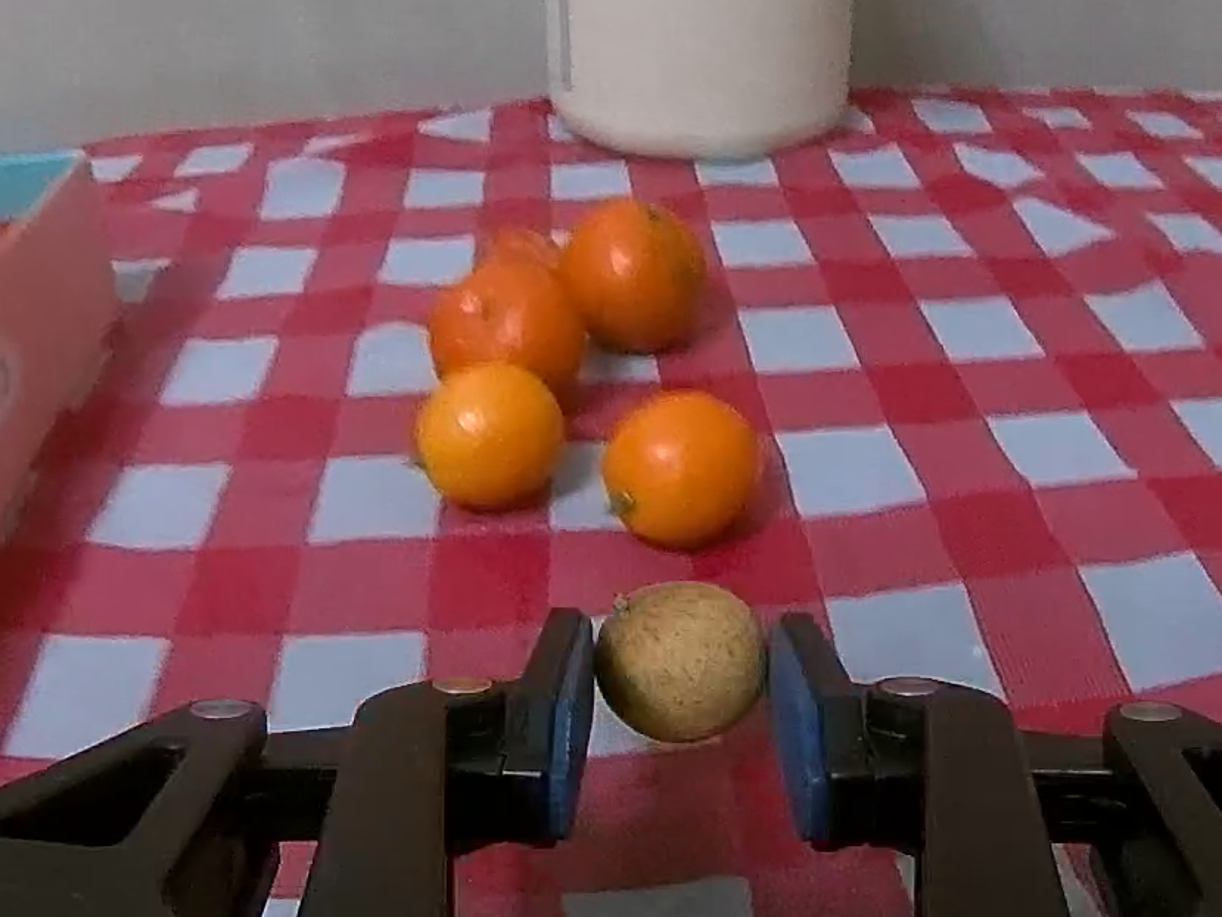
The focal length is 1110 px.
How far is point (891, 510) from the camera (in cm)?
24.5
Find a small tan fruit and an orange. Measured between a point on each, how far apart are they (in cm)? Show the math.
Small tan fruit: pixel (680, 655), depth ≈ 13.2 cm
Orange: pixel (680, 462), depth ≈ 22.3 cm
Gap across the image ≈ 1.6 cm
Depth gap = 22.3 − 13.2 = 9.1 cm
Distance = √(gap across the image² + depth gap²) = √(1.6² + 9.1²) = 9.2 cm
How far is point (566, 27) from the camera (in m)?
0.420
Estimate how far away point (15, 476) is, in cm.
24.0
